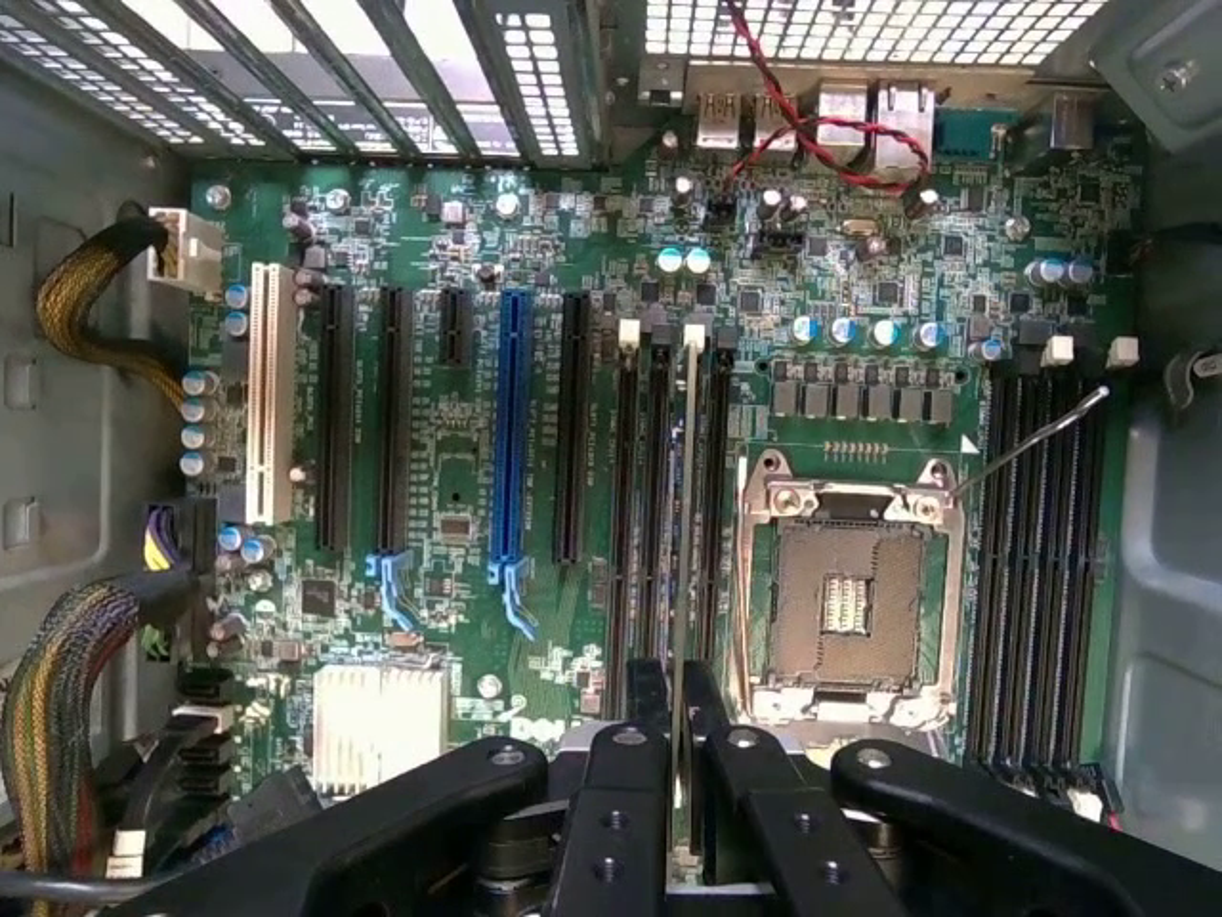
Camera distance of the empty CPU socket? About 25.5 centimeters
10 centimeters: is the empty CPU socket wider than that? Answer yes or no. No
